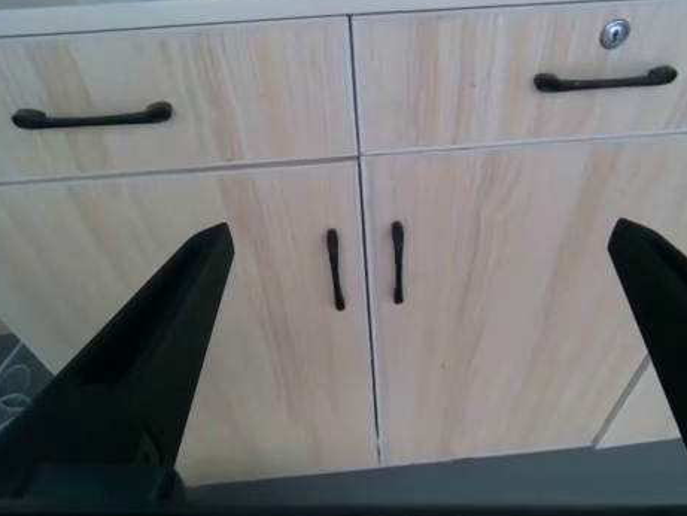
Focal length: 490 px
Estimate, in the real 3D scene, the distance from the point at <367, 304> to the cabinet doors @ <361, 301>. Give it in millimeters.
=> 9 millimeters
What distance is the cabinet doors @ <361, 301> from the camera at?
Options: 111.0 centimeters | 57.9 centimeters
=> 57.9 centimeters
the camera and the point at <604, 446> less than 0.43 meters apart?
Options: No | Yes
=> No
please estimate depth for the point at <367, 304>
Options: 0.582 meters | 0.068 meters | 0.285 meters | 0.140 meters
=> 0.582 meters
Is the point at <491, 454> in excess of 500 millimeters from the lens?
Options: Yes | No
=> Yes
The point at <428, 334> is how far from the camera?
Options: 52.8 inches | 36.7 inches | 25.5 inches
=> 25.5 inches
